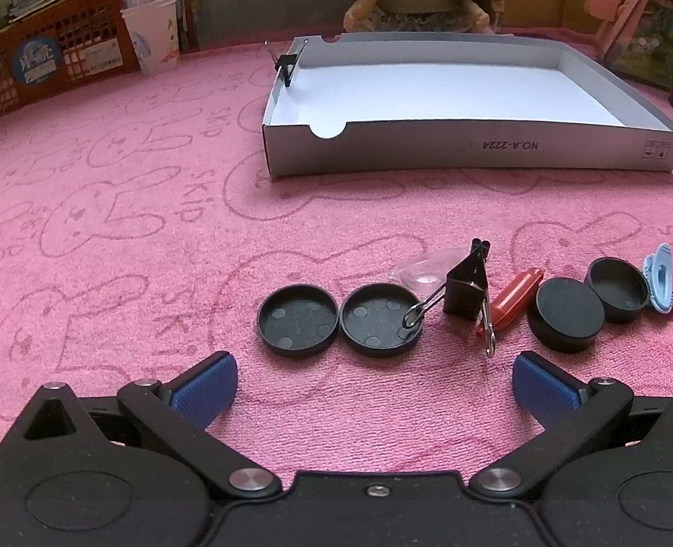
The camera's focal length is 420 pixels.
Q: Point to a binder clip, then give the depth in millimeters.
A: (467, 285), 154 mm
